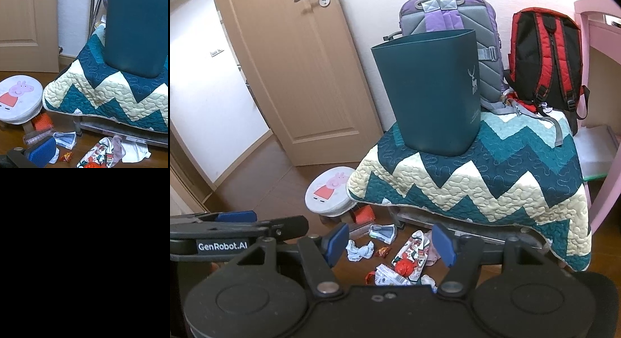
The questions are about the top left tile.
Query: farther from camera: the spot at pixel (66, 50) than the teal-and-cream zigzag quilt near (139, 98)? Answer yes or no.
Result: yes
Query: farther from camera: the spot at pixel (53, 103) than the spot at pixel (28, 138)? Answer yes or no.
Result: no
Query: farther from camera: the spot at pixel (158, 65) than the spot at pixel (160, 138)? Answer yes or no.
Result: no
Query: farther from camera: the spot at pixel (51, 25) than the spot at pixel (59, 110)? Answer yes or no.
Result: yes
